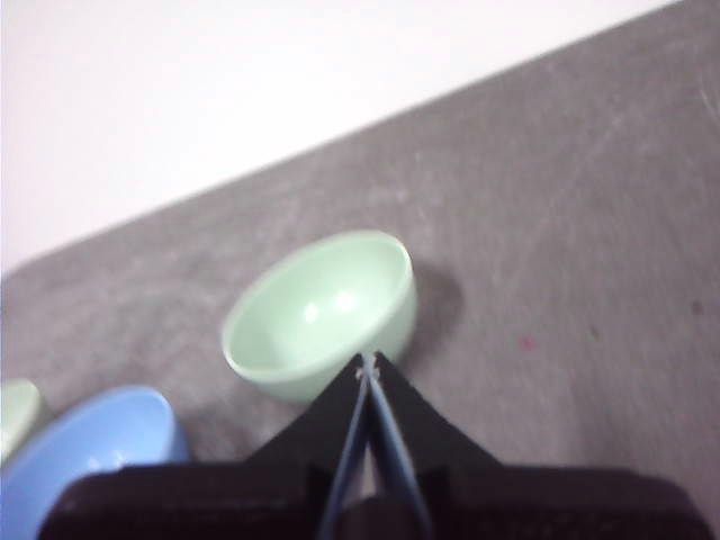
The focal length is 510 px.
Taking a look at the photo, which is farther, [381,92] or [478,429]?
[381,92]

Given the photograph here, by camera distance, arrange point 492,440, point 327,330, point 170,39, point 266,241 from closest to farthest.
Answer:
1. point 492,440
2. point 327,330
3. point 266,241
4. point 170,39

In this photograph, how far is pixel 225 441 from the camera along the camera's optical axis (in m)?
0.344

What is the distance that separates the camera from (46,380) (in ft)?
1.724

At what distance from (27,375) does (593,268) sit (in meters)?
0.577

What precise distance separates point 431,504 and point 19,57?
3.068 ft

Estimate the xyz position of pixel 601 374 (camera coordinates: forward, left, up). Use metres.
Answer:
(0.264, -0.120, -0.055)

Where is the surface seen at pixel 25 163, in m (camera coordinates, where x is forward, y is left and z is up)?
(0.859, 0.580, 0.177)

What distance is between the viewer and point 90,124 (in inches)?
31.86

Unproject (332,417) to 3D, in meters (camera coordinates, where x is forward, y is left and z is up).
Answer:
(0.095, 0.007, -0.028)

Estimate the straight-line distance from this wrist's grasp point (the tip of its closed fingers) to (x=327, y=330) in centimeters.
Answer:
25.4

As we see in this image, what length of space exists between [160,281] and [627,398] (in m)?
0.525

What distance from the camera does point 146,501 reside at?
53 millimetres

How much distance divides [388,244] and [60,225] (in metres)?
0.826

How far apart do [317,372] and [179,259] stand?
17.46 inches

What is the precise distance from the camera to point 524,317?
1.044 feet

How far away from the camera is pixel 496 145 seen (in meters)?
0.529

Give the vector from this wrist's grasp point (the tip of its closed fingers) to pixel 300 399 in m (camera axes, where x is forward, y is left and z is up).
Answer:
(0.149, 0.038, -0.048)

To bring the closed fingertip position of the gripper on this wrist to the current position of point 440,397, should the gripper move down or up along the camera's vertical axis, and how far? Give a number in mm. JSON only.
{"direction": "down", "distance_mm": 49}

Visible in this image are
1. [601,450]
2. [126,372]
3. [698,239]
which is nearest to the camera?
[601,450]

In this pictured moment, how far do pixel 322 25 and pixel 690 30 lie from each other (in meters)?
0.444

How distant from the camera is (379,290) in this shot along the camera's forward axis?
1.215 ft

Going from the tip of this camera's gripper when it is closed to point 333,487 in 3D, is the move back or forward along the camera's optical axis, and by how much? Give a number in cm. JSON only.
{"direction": "back", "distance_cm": 5.5}

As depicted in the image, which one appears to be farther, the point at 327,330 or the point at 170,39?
the point at 170,39

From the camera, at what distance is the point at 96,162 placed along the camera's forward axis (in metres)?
0.849

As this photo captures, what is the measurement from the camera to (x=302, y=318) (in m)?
0.391

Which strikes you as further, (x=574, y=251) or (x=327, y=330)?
(x=327, y=330)
